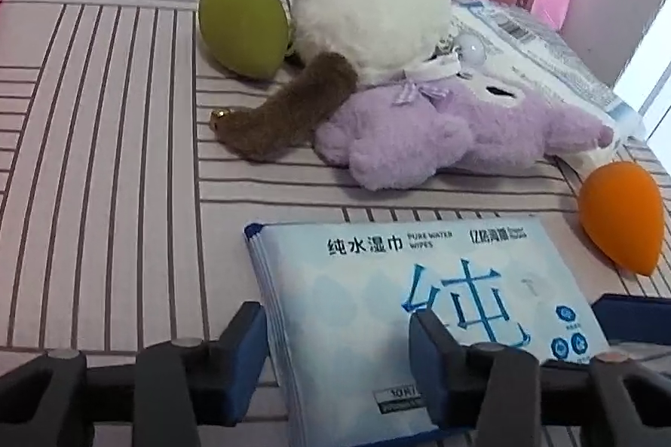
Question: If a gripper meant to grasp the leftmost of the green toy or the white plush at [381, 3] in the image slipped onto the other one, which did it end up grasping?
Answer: The white plush.

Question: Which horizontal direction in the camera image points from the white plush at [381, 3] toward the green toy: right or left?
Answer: Left.

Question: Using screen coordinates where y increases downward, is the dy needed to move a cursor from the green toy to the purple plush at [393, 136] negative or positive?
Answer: Positive.

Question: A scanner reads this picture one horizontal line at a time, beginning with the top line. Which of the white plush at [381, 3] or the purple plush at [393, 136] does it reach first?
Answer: The white plush.

